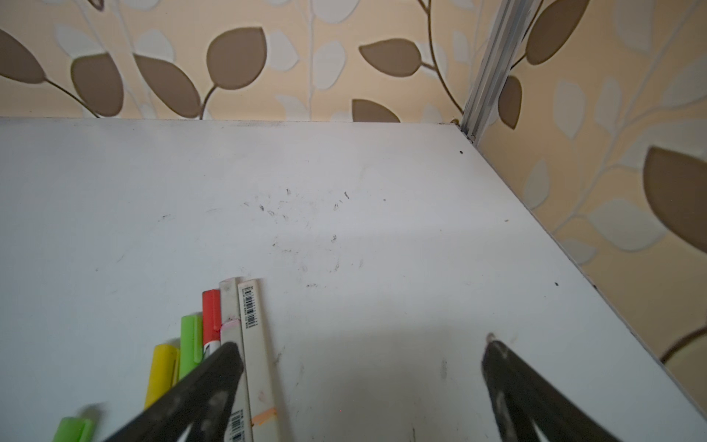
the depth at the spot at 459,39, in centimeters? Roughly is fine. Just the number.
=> 42
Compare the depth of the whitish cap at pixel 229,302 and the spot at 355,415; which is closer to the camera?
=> spot at 355,415
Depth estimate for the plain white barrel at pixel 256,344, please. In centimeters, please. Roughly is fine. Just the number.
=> 17
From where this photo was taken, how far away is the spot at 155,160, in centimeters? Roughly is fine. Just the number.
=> 33
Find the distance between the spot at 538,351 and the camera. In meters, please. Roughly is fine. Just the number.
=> 0.19
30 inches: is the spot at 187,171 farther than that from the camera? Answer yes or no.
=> no
